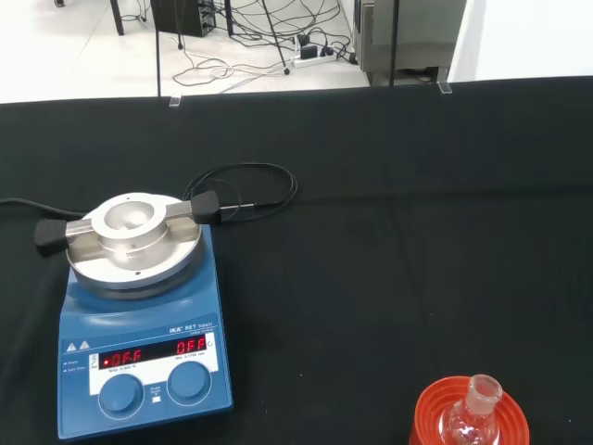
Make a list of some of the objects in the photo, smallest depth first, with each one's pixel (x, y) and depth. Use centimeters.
1. clear glass flask: [471, 420]; 46.9 cm
2. red plastic bowl: [511, 421]; 48.9 cm
3. blue hotplate stirrer: [142, 343]; 55.4 cm
4. white power strip: [298, 62]; 273.7 cm

